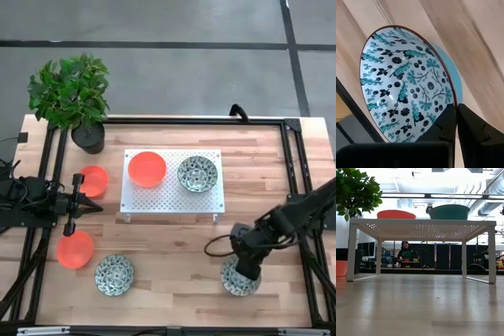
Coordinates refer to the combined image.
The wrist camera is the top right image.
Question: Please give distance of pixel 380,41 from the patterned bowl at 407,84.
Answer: 5.9 cm

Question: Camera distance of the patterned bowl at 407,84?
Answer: 19.0 cm

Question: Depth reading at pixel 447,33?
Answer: 18.0 cm

